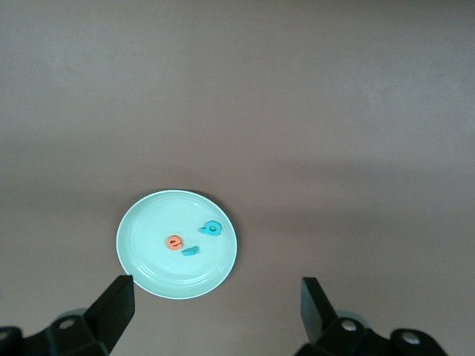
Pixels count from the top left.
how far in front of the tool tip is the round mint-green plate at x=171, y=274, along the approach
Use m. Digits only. 0.329
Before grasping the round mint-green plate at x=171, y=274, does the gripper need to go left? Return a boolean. True
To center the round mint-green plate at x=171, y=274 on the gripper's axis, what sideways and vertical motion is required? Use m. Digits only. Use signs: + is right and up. (-0.107, -0.149)
